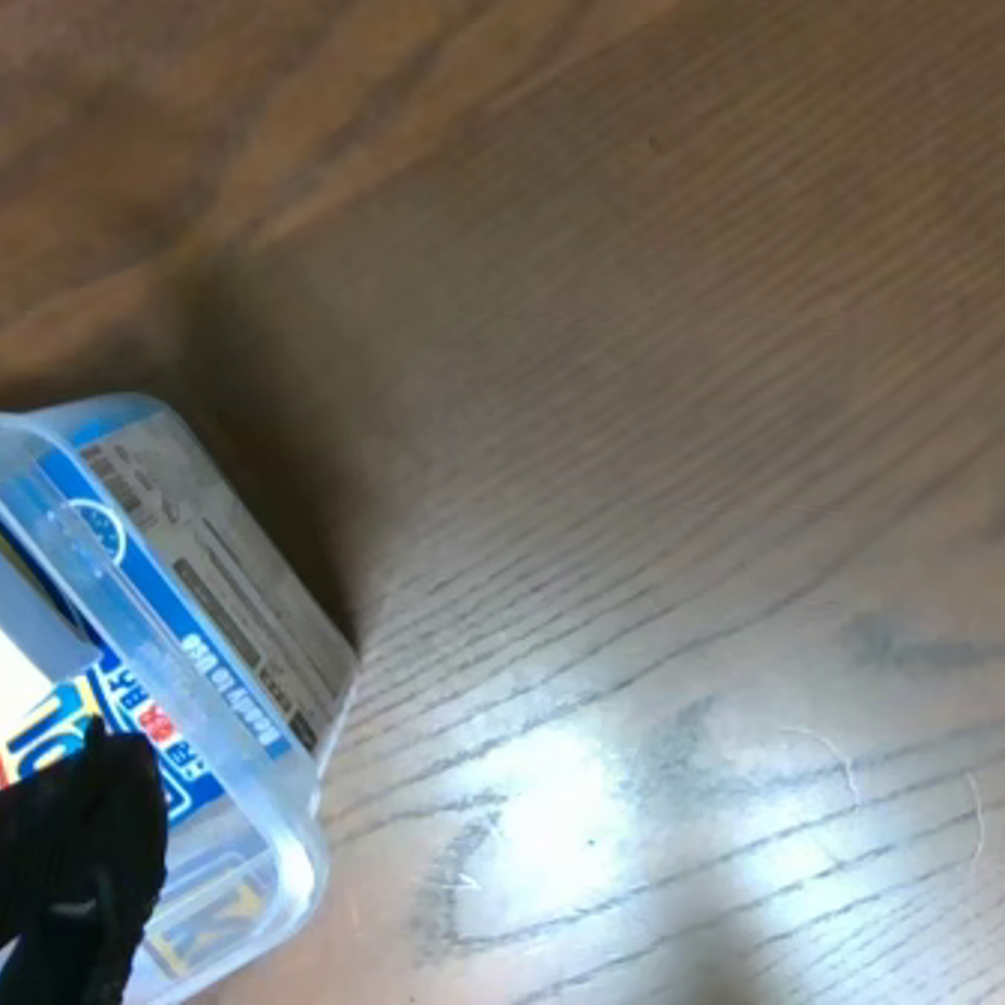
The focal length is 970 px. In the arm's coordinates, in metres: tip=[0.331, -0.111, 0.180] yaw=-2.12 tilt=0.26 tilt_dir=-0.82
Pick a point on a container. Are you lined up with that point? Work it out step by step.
Container: at (88, 480)
Going straight down, the gripper lands at: (597, 463)
Offset right in the picture: about -0.109 m
Offset up in the picture: about 0.011 m
Picture right, in the arm's axes = (cos(yaw), sin(yaw)) = (cos(-2.12), sin(-2.12)) = (-0.522, -0.853)
Picture up, in the arm's axes = (-sin(yaw), cos(yaw)) = (0.853, -0.522)
Move = offset right * picture right + offset up * picture up = -0.109 * (-0.522, -0.853) + 0.011 * (0.853, -0.522) = (0.066, 0.087) m
Target = tip + move = (0.331, -0.111) + (0.066, 0.087) = (0.397, -0.024) m
Length of the move = sqrt(0.066^2 + 0.087^2) = 0.109 m
Lined up (within 0.02 m)? 0.109 >= 0.02, so no
